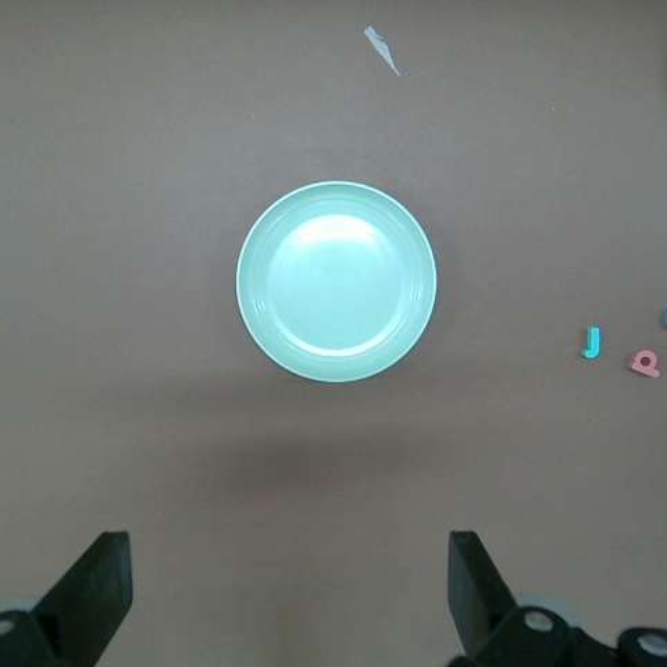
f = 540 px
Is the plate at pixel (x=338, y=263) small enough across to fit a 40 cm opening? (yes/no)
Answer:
Yes
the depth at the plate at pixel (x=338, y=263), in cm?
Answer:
Roughly 54.9 cm
